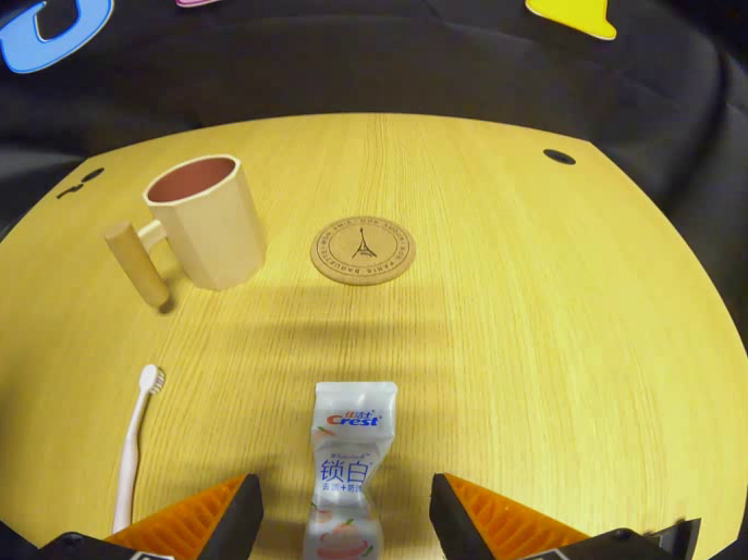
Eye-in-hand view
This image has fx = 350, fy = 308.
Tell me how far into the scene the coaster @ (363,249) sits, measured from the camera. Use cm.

30.8

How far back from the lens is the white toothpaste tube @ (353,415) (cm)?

18.9

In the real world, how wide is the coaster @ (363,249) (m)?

0.093

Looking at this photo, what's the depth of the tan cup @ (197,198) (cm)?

21.5

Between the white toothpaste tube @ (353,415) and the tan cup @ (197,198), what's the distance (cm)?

19.5

